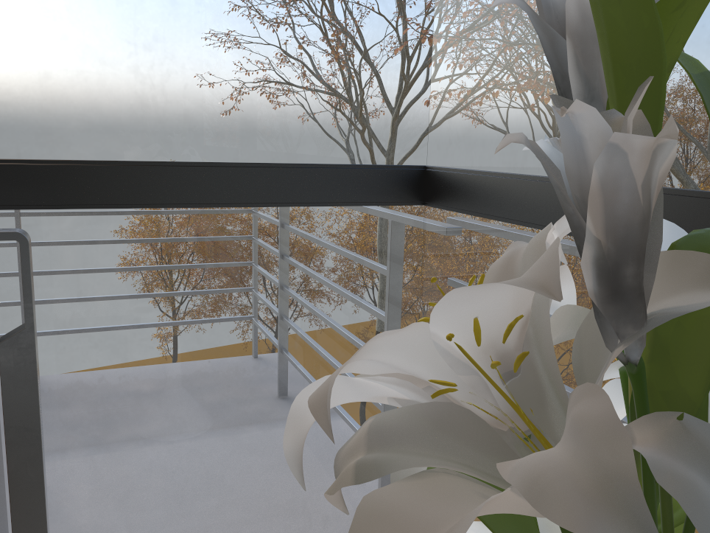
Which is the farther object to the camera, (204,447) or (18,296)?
(204,447)

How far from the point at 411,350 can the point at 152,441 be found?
20.8ft

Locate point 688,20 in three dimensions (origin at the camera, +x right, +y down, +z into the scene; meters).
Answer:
(0.15, -0.11, 0.29)

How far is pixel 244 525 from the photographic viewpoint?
576 cm

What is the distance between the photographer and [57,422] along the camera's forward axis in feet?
19.6

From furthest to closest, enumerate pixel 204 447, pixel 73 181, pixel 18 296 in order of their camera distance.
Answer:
1. pixel 204 447
2. pixel 18 296
3. pixel 73 181

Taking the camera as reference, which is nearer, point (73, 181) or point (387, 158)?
point (73, 181)

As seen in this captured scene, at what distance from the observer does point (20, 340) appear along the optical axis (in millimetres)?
987

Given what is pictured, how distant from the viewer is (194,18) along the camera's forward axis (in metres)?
3.76

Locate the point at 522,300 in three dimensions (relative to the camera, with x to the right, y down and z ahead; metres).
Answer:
(0.08, 0.02, 0.32)

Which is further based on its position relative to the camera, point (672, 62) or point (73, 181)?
point (73, 181)

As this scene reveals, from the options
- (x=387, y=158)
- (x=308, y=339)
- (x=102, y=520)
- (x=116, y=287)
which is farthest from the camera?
(x=387, y=158)

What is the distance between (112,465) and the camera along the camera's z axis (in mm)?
5626

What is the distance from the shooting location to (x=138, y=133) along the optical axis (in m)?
3.59

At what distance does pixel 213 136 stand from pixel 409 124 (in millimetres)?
1267

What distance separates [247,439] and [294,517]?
996 mm

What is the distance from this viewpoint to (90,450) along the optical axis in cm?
593

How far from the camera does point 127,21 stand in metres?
3.48

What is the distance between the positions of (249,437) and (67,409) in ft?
5.69

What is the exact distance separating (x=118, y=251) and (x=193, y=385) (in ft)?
11.0

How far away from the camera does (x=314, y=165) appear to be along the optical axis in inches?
56.3

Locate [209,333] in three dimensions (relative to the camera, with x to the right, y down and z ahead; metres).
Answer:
(-0.83, 0.38, 3.73)

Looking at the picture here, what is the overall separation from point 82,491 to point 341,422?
2.71 metres
